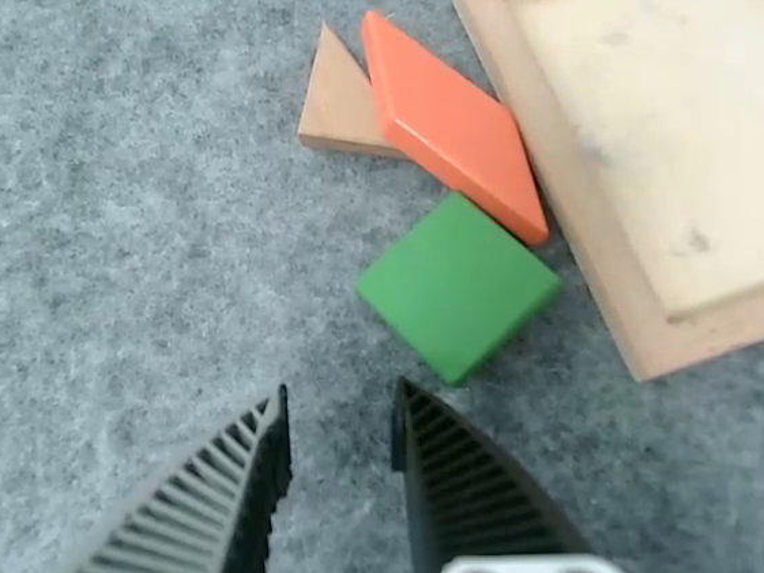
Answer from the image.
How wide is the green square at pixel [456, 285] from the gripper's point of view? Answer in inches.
1.3 in.

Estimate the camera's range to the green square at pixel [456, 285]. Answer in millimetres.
135 mm.

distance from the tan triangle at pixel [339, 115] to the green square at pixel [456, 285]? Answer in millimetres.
53 mm.

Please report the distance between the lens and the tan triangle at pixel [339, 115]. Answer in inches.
6.1 in.

